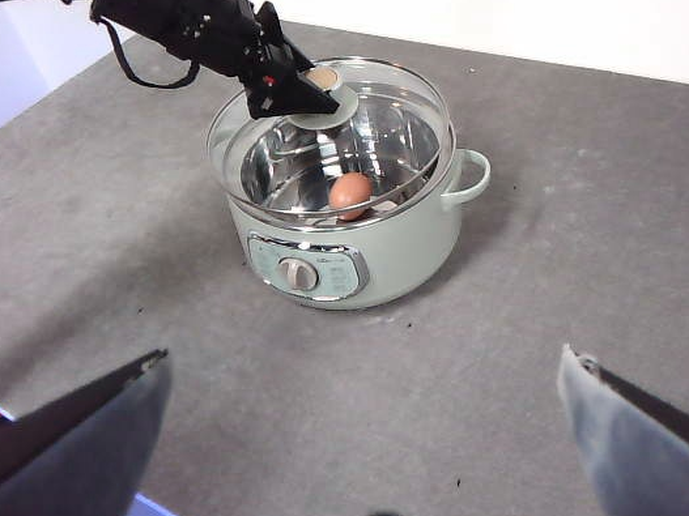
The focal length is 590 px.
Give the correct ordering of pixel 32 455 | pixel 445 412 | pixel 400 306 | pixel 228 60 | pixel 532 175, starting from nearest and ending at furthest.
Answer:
pixel 32 455, pixel 228 60, pixel 445 412, pixel 400 306, pixel 532 175

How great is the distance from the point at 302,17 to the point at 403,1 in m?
0.213

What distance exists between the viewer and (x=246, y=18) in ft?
1.579

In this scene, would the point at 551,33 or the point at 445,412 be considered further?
the point at 551,33

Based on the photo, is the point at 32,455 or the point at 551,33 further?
the point at 551,33

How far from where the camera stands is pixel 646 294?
57.5 cm

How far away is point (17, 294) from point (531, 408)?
1.911ft

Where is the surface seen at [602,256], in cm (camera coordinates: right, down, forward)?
(27.5, -0.1, 61.6)

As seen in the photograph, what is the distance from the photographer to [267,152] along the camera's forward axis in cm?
65.5

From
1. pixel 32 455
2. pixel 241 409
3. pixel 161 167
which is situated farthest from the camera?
pixel 161 167

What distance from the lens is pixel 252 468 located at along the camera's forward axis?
1.721ft

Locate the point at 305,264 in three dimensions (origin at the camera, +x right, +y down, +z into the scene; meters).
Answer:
(-0.036, 0.006, 0.541)

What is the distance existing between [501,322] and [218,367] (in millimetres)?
286

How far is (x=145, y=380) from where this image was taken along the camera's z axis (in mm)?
115

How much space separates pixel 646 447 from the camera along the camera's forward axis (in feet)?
0.325

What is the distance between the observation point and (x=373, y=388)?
55.6 cm

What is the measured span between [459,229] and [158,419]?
0.525 meters

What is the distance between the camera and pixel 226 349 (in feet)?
2.010

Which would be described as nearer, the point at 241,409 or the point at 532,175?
the point at 241,409

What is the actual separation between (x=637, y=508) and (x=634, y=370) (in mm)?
477

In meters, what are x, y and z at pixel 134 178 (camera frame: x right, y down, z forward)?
(-0.287, -0.110, 0.827)

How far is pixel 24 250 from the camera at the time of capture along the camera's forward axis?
29.82 inches

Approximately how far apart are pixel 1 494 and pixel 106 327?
0.617 m
